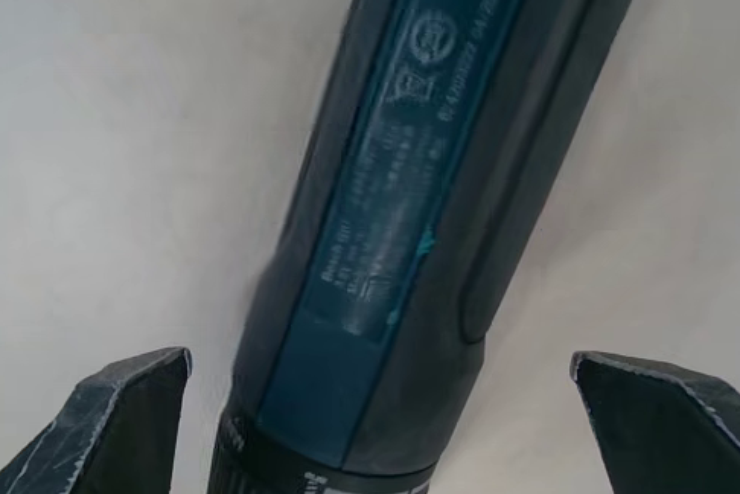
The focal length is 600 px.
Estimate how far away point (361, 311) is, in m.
0.083
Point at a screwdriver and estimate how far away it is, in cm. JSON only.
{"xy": [422, 227], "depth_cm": 8.0}
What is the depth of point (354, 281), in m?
0.082
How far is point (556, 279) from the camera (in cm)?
11.4
